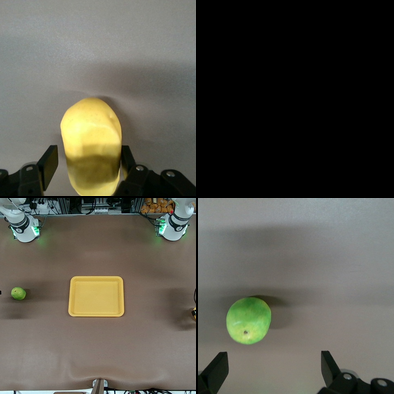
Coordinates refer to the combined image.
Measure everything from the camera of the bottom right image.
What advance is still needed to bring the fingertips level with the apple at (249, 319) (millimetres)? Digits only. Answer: 96
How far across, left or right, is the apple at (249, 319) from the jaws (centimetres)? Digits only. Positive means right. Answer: -4.7
